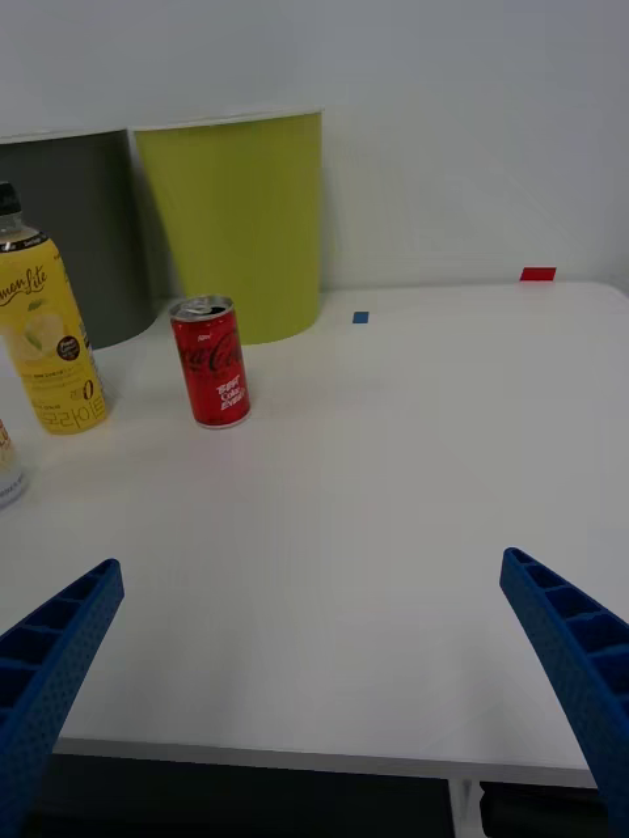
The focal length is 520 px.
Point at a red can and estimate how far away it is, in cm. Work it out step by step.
Position in the image: (214, 363)
Endpoints: (197, 296), (229, 425)
Size in the image = sqrt((229 - 197)**2 + (425 - 296)**2) = 133 px
Actual size ~ 11.3 cm
Depth = focal length * actual size / size in the image = 520 * 11.3 / 133 = 44.2 cm
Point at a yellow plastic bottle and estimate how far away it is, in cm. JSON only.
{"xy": [50, 347], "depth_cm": 41.3}
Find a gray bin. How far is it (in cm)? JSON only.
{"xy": [67, 237], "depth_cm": 53.3}
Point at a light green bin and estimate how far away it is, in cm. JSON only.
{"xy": [236, 224], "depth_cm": 51.5}
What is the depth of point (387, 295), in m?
0.686
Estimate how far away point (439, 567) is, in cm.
30.7
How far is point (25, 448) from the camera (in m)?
0.449
